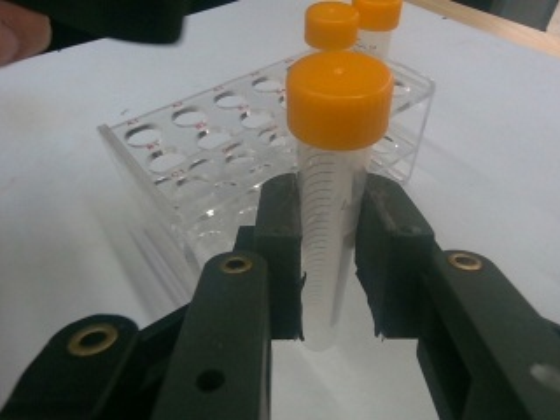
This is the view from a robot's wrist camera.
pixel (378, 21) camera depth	0.15 meters
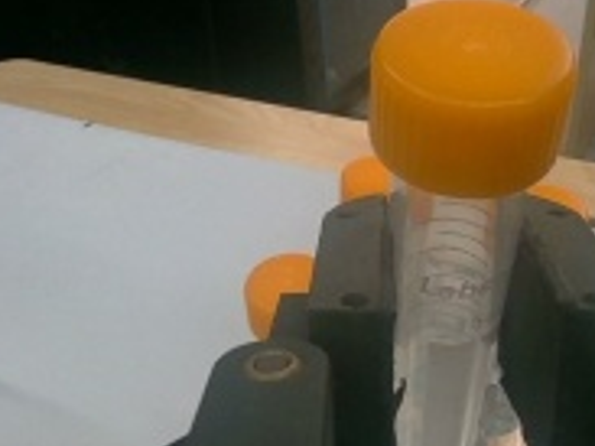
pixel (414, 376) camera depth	0.09 meters
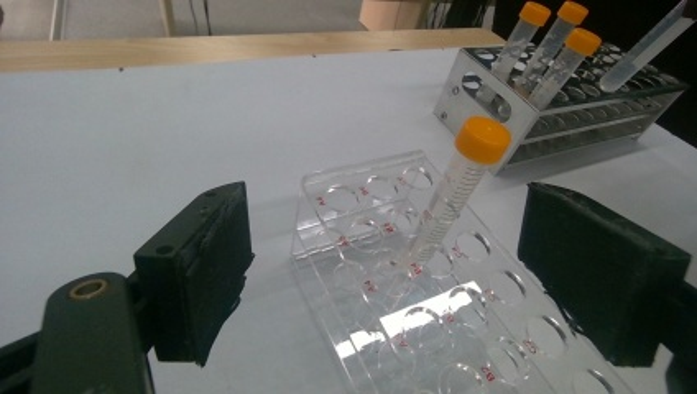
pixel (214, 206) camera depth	0.08 meters
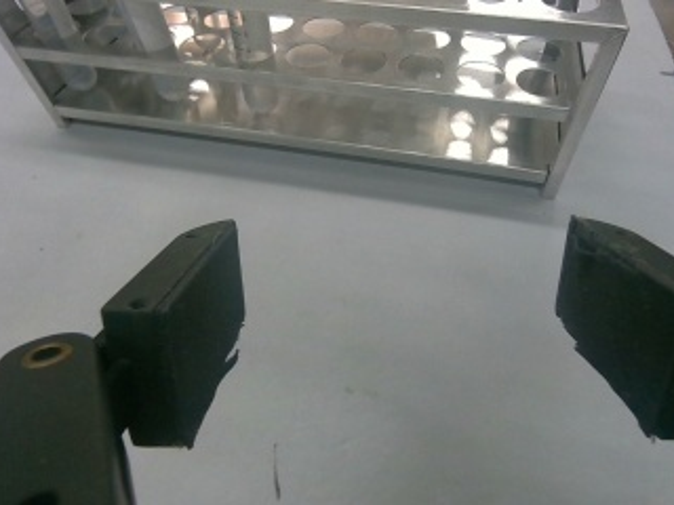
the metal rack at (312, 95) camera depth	0.20 meters
